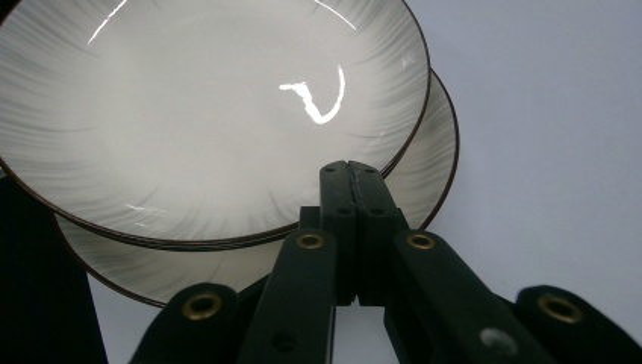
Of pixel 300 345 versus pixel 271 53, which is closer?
pixel 300 345

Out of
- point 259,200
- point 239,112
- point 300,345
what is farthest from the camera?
point 239,112

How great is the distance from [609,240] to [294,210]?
14.4 cm

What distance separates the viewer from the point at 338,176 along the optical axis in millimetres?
100

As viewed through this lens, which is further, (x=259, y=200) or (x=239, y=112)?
(x=239, y=112)

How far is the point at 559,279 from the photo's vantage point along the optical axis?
0.138m

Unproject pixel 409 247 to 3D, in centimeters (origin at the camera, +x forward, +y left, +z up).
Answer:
(6.9, -1.9, -1.4)

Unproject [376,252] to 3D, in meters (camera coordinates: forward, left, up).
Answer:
(0.078, -0.013, -0.017)

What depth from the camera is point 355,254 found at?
8.2cm

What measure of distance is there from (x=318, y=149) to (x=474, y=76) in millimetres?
124

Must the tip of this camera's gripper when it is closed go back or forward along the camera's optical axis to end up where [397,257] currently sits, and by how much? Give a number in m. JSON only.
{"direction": "back", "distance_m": 0.043}

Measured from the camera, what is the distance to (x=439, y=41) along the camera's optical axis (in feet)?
0.783

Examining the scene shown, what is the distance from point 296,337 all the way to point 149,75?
18.3 cm

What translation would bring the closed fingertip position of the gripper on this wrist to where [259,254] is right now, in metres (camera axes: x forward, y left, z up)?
(0.017, 0.033, -0.022)

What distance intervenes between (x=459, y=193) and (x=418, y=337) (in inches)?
4.55

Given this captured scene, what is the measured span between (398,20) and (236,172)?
121mm

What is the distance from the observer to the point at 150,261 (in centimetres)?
11.8

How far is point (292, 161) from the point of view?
16.7 cm

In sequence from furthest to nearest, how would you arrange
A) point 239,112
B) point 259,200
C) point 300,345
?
point 239,112 > point 259,200 > point 300,345

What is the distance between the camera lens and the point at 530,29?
0.249m

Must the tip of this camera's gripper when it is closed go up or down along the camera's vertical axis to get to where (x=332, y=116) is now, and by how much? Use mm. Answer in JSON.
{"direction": "up", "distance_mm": 42}

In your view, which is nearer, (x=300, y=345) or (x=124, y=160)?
(x=300, y=345)

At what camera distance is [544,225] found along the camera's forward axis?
0.502ft

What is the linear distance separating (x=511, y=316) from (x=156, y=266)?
0.111m

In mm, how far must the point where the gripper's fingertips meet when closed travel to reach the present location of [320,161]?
58

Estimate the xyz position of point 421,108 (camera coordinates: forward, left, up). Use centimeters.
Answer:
(15.1, -4.6, 3.4)

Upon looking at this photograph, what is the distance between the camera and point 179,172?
0.160 meters
